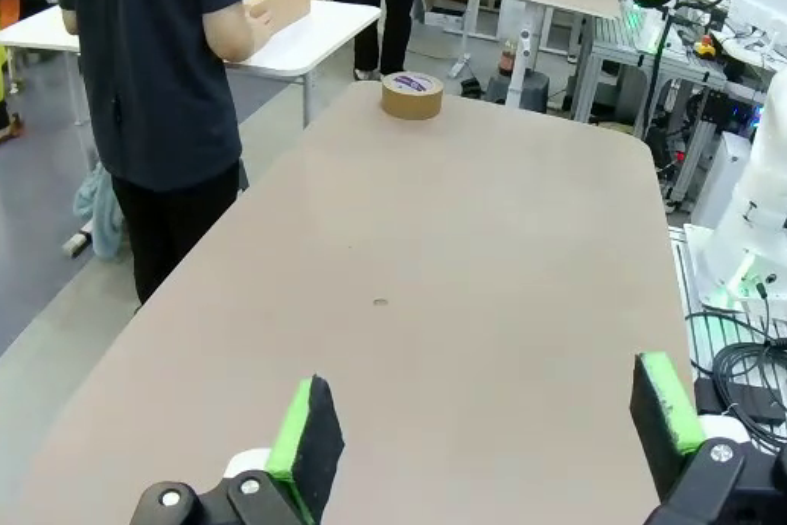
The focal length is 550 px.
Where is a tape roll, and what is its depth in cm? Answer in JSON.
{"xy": [410, 93], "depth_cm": 98.0}
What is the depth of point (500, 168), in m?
0.933
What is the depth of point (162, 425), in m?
0.436
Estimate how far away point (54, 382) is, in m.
1.238
